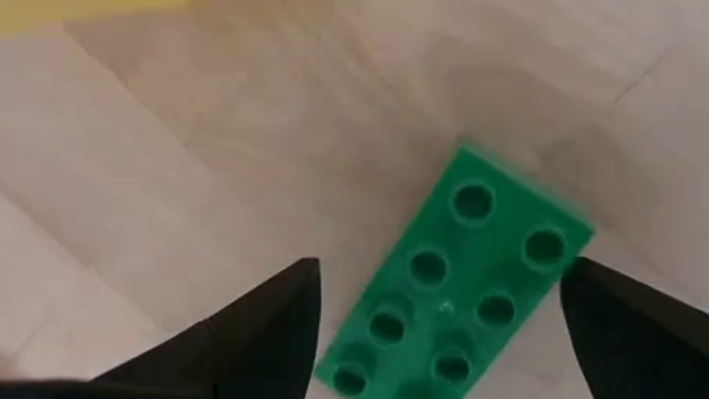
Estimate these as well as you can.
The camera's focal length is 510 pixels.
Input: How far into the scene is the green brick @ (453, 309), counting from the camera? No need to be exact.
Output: Around 104 mm
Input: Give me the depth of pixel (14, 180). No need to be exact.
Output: Around 142 mm
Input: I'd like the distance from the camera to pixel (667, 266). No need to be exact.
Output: Around 106 mm
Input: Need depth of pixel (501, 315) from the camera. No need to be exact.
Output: Around 102 mm
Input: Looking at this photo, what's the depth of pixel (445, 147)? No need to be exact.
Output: Around 111 mm
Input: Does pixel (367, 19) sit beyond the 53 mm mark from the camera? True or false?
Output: True
